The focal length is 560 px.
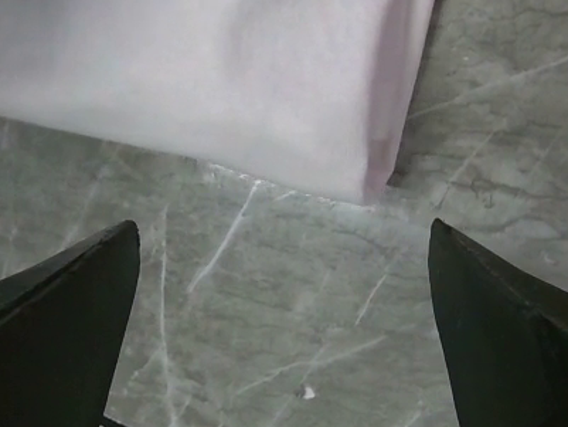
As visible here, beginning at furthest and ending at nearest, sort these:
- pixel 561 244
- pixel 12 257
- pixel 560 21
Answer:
pixel 12 257
pixel 561 244
pixel 560 21

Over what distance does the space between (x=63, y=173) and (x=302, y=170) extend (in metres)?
0.167

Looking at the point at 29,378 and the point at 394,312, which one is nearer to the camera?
the point at 29,378

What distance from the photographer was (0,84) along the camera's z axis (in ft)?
0.940

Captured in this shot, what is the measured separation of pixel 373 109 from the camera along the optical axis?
0.208m

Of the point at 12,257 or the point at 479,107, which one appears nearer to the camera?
the point at 479,107

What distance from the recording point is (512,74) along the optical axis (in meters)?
0.217

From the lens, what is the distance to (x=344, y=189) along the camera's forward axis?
0.724 feet

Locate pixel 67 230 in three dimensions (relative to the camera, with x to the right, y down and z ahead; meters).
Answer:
(-0.128, 0.010, 0.333)

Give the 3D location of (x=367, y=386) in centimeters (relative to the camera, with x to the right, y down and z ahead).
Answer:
(4.1, 8.4, 27.9)

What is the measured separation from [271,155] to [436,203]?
76mm

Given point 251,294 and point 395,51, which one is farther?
point 251,294

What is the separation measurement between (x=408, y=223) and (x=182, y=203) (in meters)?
0.119

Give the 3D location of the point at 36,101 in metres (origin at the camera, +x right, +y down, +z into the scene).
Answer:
(-0.124, -0.056, 0.278)

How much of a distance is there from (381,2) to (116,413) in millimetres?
288

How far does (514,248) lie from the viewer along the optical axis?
23.4cm

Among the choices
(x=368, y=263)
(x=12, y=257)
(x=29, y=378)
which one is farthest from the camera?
(x=12, y=257)

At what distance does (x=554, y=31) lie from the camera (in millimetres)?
207

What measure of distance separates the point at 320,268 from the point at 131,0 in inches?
5.99

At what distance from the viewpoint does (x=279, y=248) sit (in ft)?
0.916

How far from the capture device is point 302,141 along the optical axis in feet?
0.719

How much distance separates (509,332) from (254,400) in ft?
0.783

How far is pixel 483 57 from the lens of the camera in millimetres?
219
